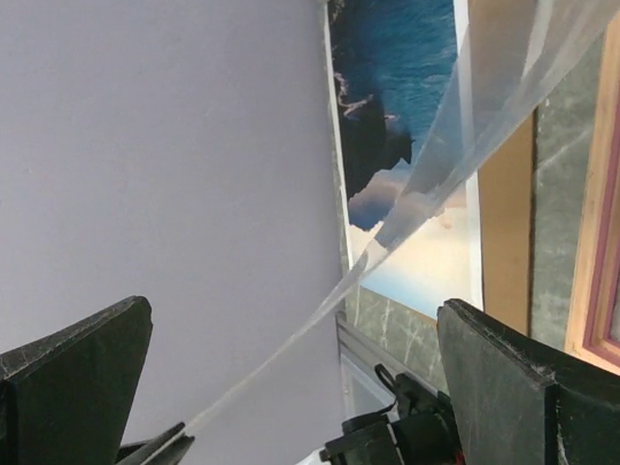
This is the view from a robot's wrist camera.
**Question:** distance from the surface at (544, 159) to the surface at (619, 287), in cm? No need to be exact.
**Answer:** 11 centimeters

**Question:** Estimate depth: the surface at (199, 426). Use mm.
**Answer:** 774 millimeters

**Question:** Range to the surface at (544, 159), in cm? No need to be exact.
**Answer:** 39 centimeters

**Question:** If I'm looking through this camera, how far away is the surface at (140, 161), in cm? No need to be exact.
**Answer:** 68 centimeters

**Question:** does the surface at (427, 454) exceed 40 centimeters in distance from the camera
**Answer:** yes

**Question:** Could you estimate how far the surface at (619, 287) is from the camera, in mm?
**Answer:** 349 millimeters

